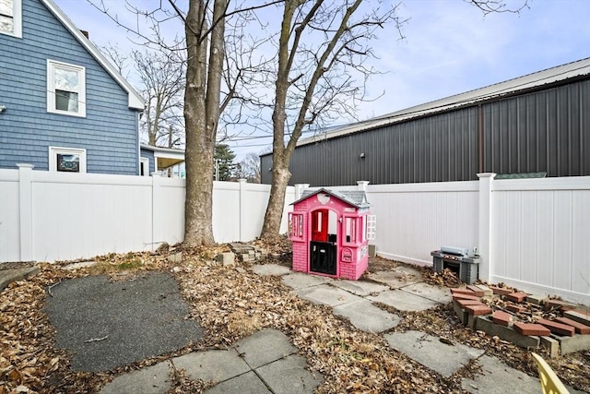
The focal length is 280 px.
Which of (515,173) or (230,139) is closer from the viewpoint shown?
(515,173)

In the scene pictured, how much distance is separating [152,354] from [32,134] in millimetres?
7820

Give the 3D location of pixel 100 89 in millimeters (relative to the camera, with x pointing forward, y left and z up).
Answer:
(8227, 5738, 3190)

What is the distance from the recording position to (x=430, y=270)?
5.78 meters

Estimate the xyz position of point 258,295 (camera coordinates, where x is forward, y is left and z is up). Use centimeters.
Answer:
(416, 55, -148)

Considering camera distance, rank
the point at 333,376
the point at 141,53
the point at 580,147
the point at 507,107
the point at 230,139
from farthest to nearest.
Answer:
the point at 141,53 → the point at 230,139 → the point at 507,107 → the point at 580,147 → the point at 333,376

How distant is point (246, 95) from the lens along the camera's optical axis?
8727mm

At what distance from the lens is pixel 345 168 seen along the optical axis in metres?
11.5

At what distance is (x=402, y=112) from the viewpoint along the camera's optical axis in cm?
1202

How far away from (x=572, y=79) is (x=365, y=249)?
572 centimetres

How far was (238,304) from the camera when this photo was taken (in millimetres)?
3754

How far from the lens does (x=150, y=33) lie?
17.3 feet

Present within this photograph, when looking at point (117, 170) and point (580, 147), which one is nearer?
point (580, 147)

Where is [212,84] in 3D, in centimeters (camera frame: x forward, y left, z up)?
(671, 199, 271)

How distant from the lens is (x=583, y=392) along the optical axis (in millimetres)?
2266

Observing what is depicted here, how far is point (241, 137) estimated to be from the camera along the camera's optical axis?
11.6 metres

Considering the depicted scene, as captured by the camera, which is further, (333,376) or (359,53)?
(359,53)

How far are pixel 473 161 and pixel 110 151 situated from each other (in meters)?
10.6

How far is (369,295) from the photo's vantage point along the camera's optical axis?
448cm

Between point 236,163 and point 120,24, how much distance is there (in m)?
29.0

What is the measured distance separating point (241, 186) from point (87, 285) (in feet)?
14.2

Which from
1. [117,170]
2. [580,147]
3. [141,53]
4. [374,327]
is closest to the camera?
[374,327]

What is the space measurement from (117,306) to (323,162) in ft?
33.3
